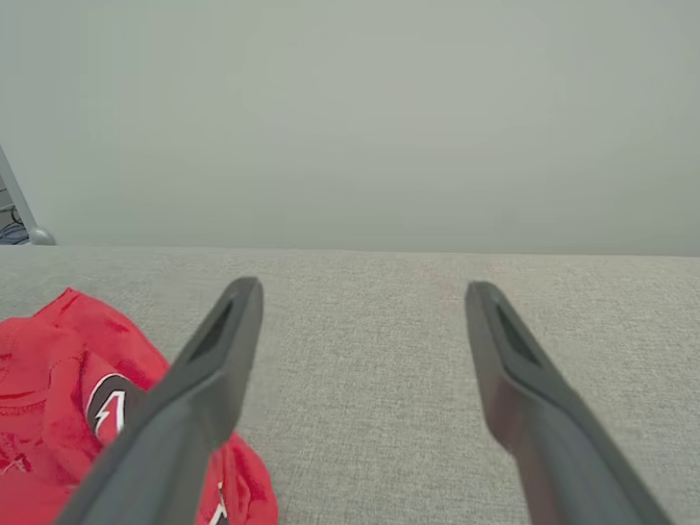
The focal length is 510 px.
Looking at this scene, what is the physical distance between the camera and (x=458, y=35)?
0.53m

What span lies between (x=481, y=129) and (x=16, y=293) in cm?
49.4

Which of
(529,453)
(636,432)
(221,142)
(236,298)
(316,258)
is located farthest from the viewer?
(221,142)

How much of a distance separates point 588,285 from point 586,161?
24.8 cm

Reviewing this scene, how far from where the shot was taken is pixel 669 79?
510 millimetres

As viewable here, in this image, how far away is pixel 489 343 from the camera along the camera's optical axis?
0.09 metres

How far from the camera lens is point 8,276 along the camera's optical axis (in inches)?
17.96

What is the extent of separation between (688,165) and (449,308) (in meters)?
0.38

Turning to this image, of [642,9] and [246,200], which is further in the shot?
[246,200]

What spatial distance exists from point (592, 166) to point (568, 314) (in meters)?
0.29

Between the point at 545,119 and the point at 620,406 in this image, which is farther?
the point at 545,119

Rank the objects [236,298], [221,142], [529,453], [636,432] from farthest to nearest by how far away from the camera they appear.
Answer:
[221,142]
[636,432]
[236,298]
[529,453]

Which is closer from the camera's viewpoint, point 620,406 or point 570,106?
point 620,406

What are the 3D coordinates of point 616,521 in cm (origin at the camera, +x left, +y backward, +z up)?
(-3.2, -6.2, -3.1)

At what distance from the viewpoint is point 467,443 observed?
26.2cm

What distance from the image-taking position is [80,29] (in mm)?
620

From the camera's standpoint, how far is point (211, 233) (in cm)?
75.2

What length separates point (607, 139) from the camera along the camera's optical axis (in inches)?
21.84

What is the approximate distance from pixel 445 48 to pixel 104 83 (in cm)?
44.1

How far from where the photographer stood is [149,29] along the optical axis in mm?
600

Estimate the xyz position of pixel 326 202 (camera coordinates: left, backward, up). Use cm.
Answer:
(3.1, -67.8, 8.0)

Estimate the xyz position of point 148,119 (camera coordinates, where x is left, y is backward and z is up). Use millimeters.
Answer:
(270, -671, 192)

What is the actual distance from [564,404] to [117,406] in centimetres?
21.2
